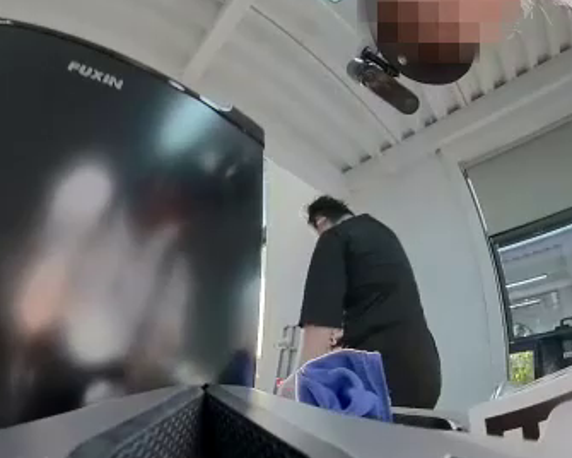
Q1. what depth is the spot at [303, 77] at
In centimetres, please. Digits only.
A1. 196.6

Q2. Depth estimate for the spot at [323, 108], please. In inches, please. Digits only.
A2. 88.3

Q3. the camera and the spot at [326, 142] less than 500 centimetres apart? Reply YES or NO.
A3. YES.

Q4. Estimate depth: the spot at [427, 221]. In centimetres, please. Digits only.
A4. 234.5

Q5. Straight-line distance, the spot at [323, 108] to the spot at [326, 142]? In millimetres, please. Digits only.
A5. 416

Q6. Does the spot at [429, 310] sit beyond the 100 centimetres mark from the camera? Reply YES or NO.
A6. YES.

